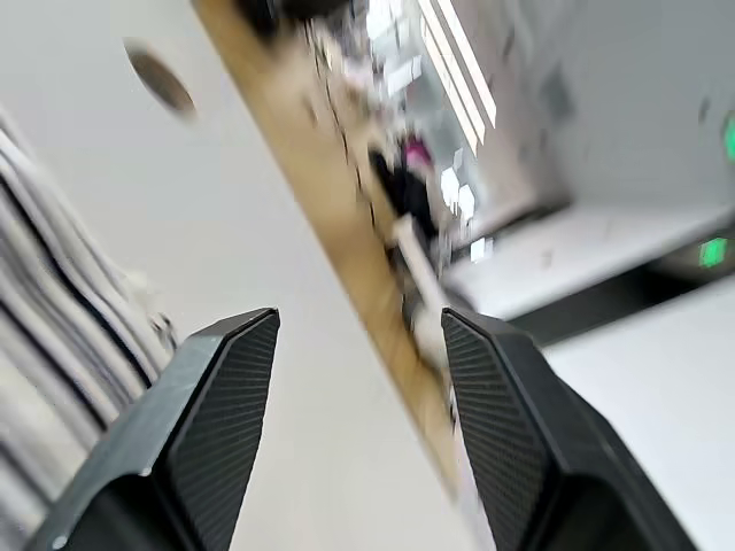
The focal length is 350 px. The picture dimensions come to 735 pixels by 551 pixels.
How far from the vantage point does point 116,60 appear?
8.89 inches

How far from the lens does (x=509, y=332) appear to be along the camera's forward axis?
7.5 centimetres

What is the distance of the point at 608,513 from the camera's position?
0.155 ft

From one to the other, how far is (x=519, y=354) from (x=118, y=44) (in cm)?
31.7

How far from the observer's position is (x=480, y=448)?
75 millimetres

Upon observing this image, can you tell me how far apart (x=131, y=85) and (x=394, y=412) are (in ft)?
1.238

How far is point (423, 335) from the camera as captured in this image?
51.1cm

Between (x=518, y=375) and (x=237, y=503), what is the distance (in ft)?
0.206

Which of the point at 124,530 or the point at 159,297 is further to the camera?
the point at 159,297

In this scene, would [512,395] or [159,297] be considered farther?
[159,297]

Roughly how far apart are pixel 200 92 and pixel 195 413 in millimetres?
343

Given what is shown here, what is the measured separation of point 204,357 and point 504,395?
58mm

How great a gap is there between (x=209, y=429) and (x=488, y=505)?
0.057 m

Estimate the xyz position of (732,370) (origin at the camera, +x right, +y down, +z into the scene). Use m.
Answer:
(1.292, 0.258, 1.206)

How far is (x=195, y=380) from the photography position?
6.3 centimetres

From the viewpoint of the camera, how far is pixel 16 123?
146mm

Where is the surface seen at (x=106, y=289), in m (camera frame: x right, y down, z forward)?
(-0.112, -0.003, 0.151)

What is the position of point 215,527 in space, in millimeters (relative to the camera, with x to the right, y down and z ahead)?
(-28, 43, 65)

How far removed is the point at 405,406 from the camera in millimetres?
453

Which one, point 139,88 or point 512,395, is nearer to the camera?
point 512,395

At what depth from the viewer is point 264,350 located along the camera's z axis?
9.4 centimetres
